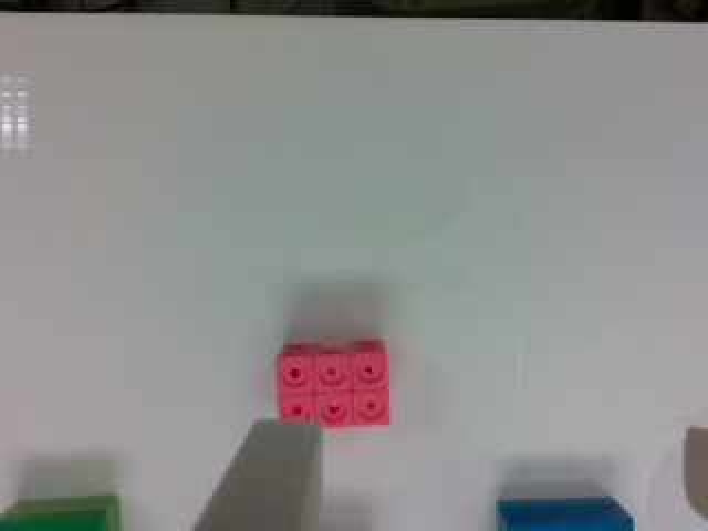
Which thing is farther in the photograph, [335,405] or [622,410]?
[622,410]

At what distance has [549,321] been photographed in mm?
394

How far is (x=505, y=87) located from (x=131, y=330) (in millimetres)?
256

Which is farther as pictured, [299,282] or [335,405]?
[299,282]

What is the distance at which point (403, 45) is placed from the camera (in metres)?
0.386

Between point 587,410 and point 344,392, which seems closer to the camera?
point 344,392

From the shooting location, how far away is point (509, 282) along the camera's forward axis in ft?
1.290

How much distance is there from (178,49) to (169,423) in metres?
0.214

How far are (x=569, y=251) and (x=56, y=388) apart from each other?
30.6 centimetres

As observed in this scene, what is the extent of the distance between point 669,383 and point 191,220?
0.957ft

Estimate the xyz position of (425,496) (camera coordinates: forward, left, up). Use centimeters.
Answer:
(40.0, -4.1, -13.6)

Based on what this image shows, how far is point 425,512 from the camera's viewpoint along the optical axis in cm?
40.0

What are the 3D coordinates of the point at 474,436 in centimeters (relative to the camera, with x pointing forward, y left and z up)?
(39.8, -6.9, -10.1)

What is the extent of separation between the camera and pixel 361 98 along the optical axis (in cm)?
38.7

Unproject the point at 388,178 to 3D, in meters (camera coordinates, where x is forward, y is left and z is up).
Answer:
(0.390, -0.019, 0.049)

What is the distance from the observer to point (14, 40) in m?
0.384

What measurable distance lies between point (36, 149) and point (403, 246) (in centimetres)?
21.6

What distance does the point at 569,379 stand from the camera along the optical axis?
39.6cm

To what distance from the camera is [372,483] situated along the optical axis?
1.310 ft

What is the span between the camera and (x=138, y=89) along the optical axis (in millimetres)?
386

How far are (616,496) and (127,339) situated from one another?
0.980 ft
